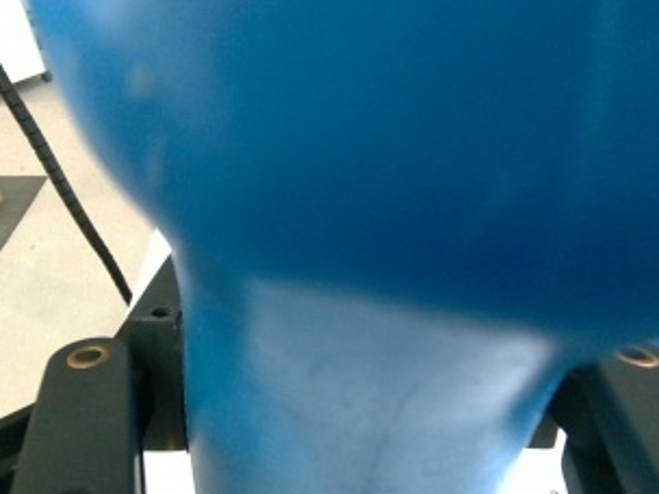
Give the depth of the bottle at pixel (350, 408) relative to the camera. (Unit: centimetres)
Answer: around 6.3 centimetres
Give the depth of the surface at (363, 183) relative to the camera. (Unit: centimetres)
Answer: around 4.5 centimetres
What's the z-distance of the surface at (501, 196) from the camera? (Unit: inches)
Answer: around 1.8 inches
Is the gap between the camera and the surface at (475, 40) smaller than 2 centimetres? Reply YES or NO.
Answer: NO
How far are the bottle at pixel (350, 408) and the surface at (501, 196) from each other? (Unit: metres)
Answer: around 0.034 metres
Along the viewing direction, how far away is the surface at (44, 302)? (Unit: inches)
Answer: around 36.6 inches
